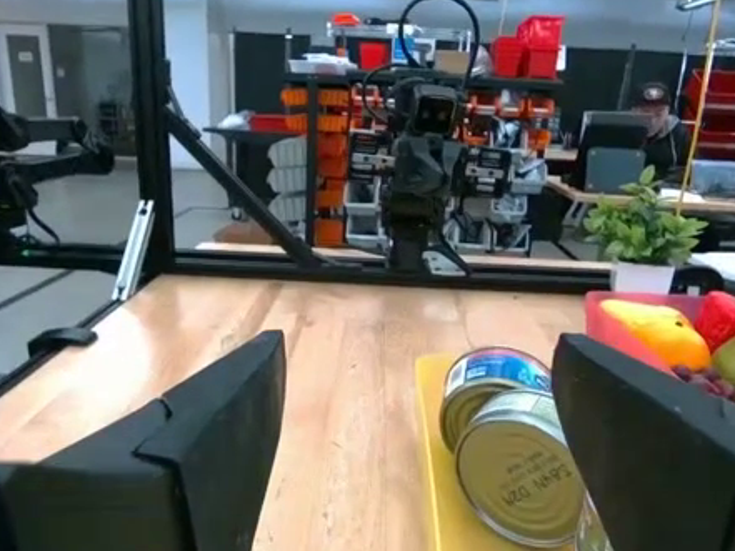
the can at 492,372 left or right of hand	right
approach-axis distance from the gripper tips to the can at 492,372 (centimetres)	21.6
